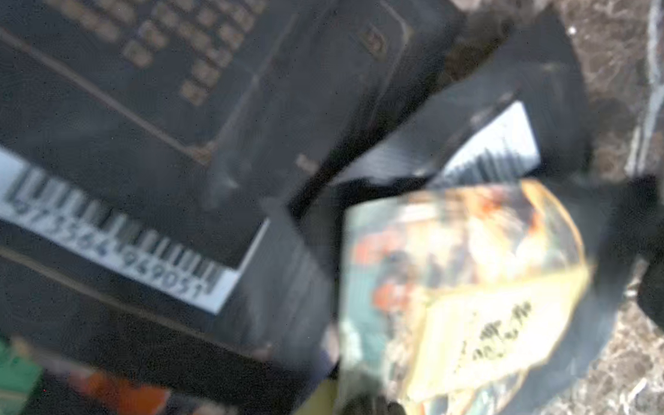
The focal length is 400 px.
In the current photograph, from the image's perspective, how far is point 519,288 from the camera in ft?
0.280

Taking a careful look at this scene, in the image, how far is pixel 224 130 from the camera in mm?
65

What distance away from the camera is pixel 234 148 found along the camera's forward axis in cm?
6.7

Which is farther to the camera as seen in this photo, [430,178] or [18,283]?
[430,178]

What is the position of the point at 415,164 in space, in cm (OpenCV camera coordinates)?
(1.8, -0.9, 8.4)

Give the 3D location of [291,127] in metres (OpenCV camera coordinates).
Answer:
(-0.007, -0.014, 0.074)

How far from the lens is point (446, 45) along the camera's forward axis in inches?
3.53

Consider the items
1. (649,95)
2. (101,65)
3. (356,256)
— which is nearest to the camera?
(101,65)

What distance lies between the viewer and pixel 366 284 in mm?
80

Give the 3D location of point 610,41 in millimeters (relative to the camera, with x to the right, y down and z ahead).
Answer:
(80, -45, 106)

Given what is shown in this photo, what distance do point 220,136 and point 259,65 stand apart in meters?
0.012

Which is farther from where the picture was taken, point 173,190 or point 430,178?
point 430,178

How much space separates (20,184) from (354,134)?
5.3 centimetres

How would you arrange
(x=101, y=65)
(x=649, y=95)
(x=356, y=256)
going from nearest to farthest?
1. (x=101, y=65)
2. (x=356, y=256)
3. (x=649, y=95)

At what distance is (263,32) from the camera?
6.4cm

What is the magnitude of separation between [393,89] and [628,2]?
80mm

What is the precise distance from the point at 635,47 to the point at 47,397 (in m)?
0.163

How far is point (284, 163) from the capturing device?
0.075 metres

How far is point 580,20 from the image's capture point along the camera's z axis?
101 mm

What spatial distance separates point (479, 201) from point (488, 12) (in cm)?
4.4

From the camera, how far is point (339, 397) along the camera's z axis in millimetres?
88

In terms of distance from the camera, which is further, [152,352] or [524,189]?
[524,189]
